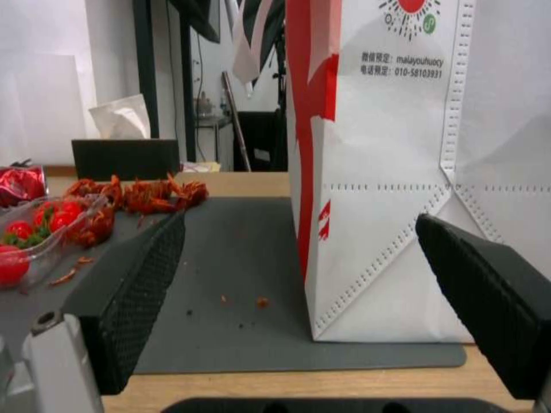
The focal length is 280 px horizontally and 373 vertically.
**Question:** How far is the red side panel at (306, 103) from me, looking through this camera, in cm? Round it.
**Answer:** 22 centimetres

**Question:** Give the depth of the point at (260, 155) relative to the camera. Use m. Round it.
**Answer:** 2.68 metres

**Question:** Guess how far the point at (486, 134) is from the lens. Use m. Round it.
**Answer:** 0.18 metres

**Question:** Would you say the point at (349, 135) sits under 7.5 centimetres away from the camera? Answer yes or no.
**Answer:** no

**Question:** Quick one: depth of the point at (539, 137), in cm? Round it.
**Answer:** 17 centimetres

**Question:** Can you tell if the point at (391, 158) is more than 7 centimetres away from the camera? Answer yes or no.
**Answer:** yes

